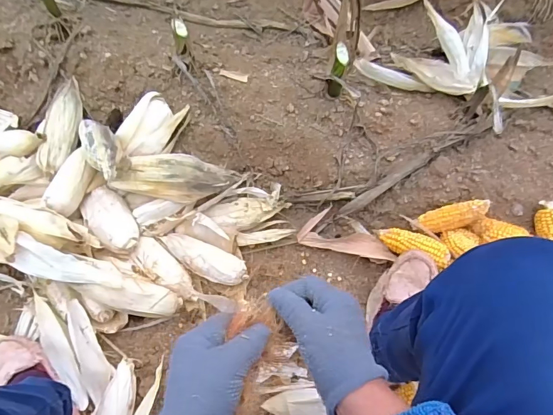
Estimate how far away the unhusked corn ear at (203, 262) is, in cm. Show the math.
Opposite edges: (160, 238), (246, 277)
Physical size: about 17.9 cm
Size in the image = sqrt((246 - 160)^2 + (277 - 238)^2) = 94 px
Focal length: about 400 px
Depth = focal length * physical size / size in the image = 400 * 17.9 / 94 = 76.2 cm
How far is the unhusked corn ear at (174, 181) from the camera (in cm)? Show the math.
Opposite edges: (122, 161), (231, 184)
Physical size: about 20.3 cm
Size in the image = sqrt((231 - 122)^2 + (184 - 161)^2) = 111 px
Depth = focal length * physical size / size in the image = 400 * 20.3 / 111 = 73.2 cm
